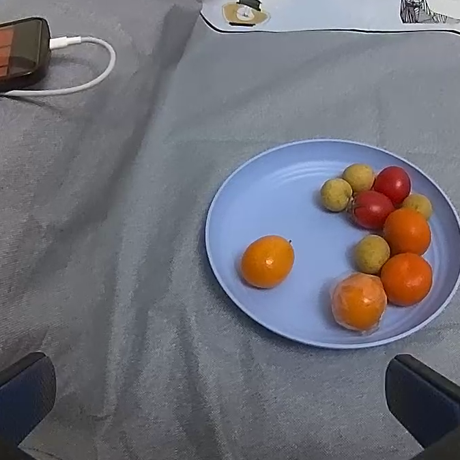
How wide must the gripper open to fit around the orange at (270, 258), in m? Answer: The orange at (270, 258) is roughly 0.037 metres across.
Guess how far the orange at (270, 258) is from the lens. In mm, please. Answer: The distance from the camera to the orange at (270, 258) is 344 millimetres.
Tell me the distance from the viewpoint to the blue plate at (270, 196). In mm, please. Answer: In camera coordinates, the blue plate at (270, 196) has a depth of 404 millimetres.
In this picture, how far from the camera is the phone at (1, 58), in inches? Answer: The phone at (1, 58) has a depth from the camera of 11.6 inches.
